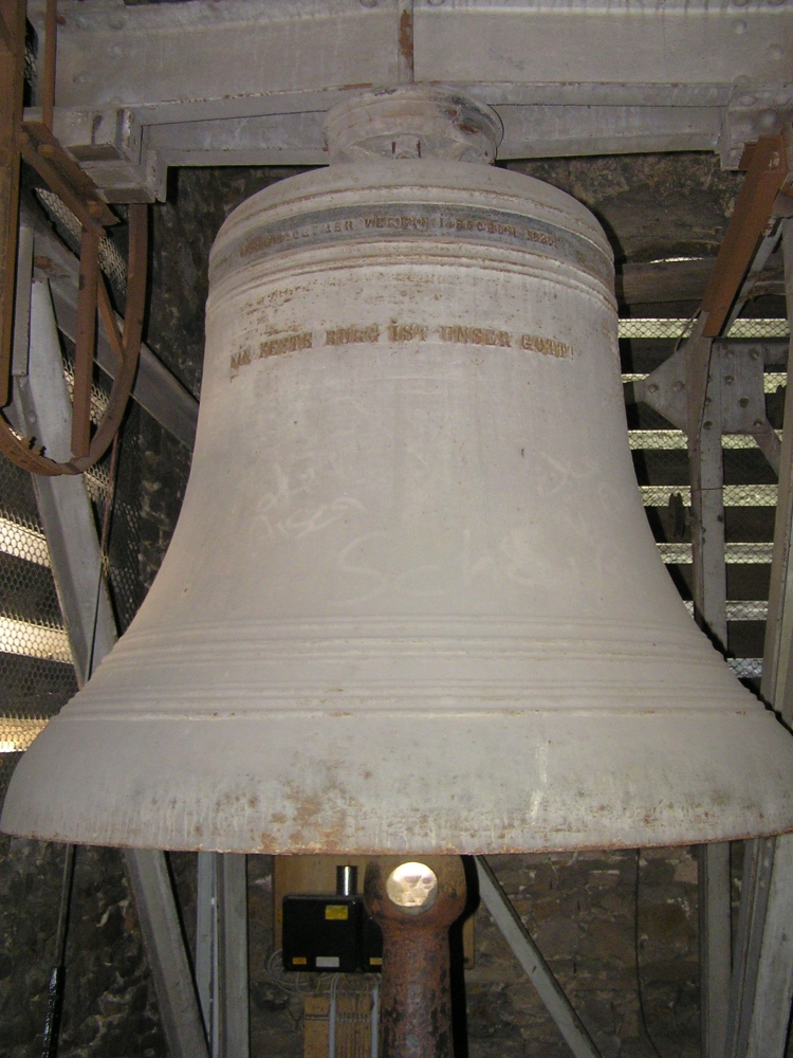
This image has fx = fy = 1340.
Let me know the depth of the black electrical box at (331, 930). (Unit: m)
3.89 metres or so.
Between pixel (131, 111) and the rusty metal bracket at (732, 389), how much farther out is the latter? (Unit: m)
I'd say 1.27 metres.
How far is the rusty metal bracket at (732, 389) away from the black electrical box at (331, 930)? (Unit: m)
Roughly 1.90 metres.
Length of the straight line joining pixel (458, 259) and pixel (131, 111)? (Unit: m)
Best guess: 0.66 metres.
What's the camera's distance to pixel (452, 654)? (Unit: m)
Roughly 1.86 metres.
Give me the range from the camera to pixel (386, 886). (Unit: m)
2.12 metres or so.
